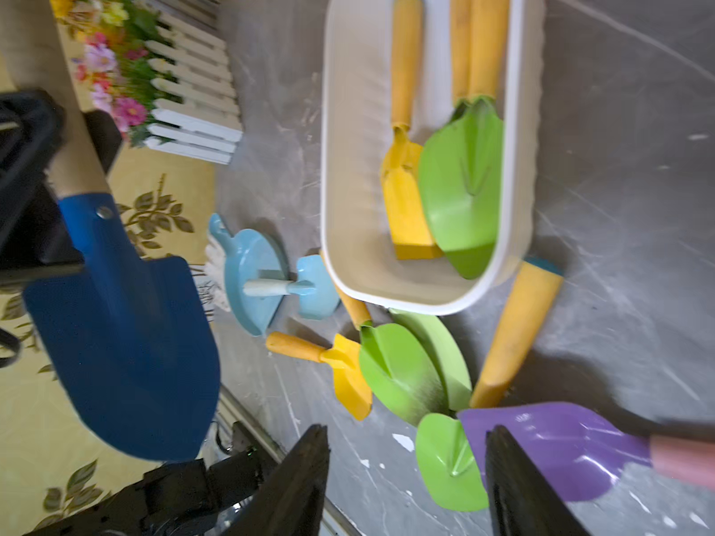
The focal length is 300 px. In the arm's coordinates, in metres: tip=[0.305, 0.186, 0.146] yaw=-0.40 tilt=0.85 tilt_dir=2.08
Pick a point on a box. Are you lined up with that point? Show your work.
Box: at (329, 186)
Spot straight below the gripper: (547, 355)
Gap right in the image ≈ -0.148 m
Gap up in the image ≈ 0.117 m
Image right, in the arm's axes = (cos(yaw), sin(yaw)) = (cos(-0.40), sin(-0.40)) = (0.921, -0.389)
Image up, in the arm's axes = (-sin(yaw), cos(yaw)) = (0.389, 0.921)
Move = gap right × image right + gap up × image up = -0.148 × (0.921, -0.389) + 0.117 × (0.389, 0.921) = (-0.091, 0.165) m
New position = tip + move = (0.305, 0.186) + (-0.091, 0.165) = (0.214, 0.351) m
Length of the move = √((-0.091)² + 0.165²) = 0.188 m
Lined up (within 0.02 m)? 0.188 ≥ 0.02, so no
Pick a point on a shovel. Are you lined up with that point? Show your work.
Shovel: at (125, 347)
Spot straight below the gripper: (547, 355)
Gap right in the image ≈ -0.119 m
Gap up in the image ≈ 0.017 m
Image right, in the arm's axes = (cos(yaw), sin(yaw)) = (cos(-0.40), sin(-0.40)) = (0.921, -0.389)
Image up, in the arm's axes = (-sin(yaw), cos(yaw)) = (0.389, 0.921)
Move = gap right × image right + gap up × image up = -0.119 × (0.921, -0.389) + 0.017 × (0.389, 0.921) = (-0.103, 0.062) m
New position = tip + move = (0.305, 0.186) + (-0.103, 0.062) = (0.202, 0.248) m
Length of the move = √((-0.103)² + 0.062²) = 0.120 m
Lined up (within 0.02 m)? 0.120 ≥ 0.02, so no
